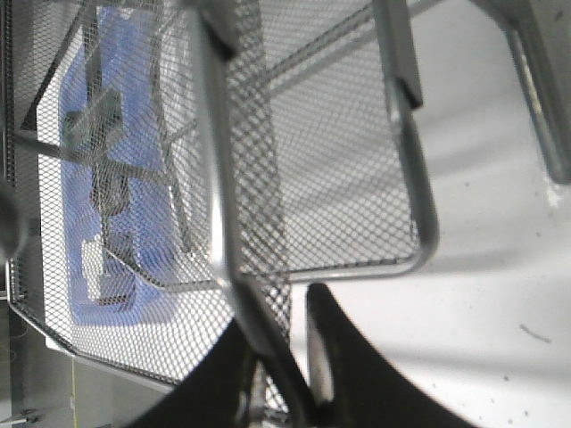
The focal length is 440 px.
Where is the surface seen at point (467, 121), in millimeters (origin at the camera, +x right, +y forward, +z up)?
(72, 172, 32)

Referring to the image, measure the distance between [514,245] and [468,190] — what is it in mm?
26

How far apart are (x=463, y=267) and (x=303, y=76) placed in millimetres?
128

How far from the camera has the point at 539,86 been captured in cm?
14.5

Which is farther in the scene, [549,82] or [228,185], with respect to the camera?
[549,82]

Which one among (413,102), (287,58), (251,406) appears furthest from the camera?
(287,58)

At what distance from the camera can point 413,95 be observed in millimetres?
108

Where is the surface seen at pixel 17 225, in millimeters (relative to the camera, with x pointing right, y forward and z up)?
(-130, 218, -11)

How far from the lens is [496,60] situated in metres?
0.163

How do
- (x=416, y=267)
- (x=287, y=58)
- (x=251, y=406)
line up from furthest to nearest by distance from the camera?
(x=287, y=58)
(x=416, y=267)
(x=251, y=406)

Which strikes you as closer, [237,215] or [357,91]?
[237,215]

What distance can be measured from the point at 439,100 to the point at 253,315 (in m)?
0.142

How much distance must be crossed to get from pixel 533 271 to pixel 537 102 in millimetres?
58

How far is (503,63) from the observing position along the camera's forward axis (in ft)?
0.529

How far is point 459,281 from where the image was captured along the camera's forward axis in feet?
0.577

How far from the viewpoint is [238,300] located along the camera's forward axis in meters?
0.071

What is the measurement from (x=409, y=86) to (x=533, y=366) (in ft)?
0.374

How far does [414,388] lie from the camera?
69mm

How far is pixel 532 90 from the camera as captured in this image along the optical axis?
0.486 ft

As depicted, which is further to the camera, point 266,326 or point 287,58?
point 287,58

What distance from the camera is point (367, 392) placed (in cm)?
6.8

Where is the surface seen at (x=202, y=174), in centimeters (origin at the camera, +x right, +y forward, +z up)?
(-1.2, 6.7, 0.5)

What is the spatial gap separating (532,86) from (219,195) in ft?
0.423
